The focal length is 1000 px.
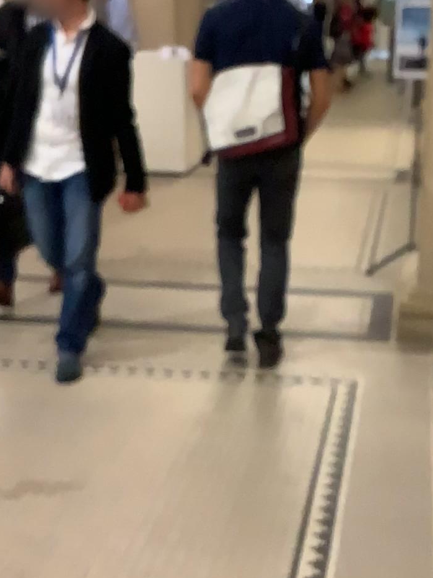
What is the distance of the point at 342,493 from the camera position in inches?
128

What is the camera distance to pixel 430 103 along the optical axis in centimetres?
453

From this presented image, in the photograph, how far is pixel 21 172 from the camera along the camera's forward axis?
4.47 meters

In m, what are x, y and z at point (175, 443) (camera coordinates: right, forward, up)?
(-0.15, 3.62, -0.55)

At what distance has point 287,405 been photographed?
3.94 m

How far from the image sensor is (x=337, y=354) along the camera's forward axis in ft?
14.8

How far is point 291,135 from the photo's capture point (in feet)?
13.5

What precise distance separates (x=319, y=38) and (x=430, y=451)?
5.69 feet

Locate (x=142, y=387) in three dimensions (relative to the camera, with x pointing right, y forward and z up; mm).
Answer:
(-301, 4141, -402)

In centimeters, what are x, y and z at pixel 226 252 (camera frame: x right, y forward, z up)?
(4, 435, 16)

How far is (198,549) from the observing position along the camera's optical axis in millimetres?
2925

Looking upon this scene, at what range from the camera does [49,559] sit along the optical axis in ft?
9.48

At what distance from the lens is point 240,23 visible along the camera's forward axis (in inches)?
155
